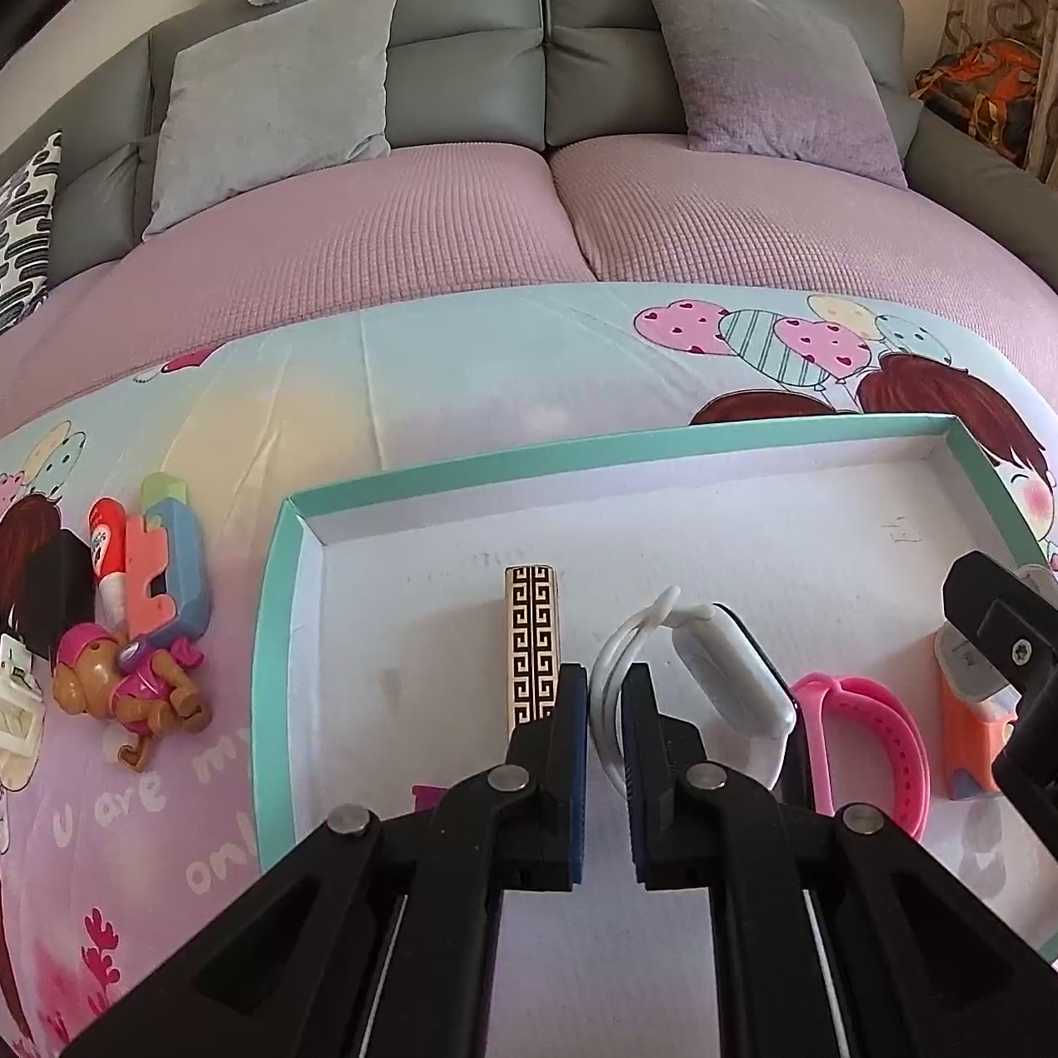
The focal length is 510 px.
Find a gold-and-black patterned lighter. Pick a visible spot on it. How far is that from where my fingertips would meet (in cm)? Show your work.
Where the fingertips would meet: pixel (595, 682), depth ≈ 13.1 cm
Gold-and-black patterned lighter: pixel (533, 648), depth ≈ 14.2 cm
Forward = object depth − fingertip depth = 14.2 − 13.1 = 1.1 cm
Right of the fingertips ≈ -1.7 cm
Down from the fingertips ≈ -0.7 cm
Distance = √(forward² + right² + down²) = √(1.1² + (-1.7)² + (-0.7)²) = 2.1 cm
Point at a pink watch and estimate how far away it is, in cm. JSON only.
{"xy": [874, 741], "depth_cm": 14.6}
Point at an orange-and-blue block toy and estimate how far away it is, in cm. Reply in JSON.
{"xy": [167, 567], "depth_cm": 15.3}
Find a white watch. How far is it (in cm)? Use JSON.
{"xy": [721, 675], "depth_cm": 11.7}
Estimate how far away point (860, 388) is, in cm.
24.5
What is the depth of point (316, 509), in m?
0.163
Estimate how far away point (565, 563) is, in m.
0.180
